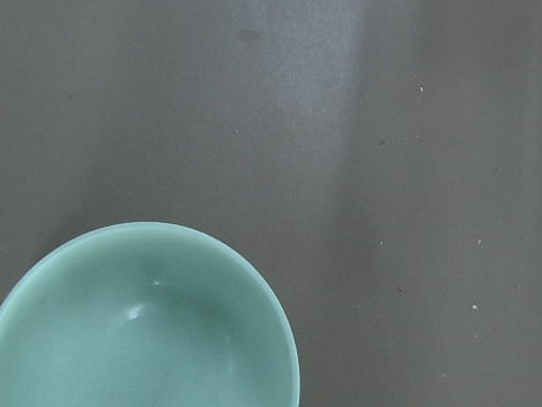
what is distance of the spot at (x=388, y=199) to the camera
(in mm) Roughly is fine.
318 mm
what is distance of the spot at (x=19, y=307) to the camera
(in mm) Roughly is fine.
236 mm
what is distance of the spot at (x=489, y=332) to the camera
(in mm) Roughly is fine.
310 mm
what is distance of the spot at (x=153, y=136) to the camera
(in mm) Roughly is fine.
309 mm
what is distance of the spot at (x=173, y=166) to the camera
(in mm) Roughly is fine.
307 mm
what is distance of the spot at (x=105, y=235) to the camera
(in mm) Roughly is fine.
243 mm
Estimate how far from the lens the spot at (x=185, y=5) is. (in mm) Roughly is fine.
328 mm
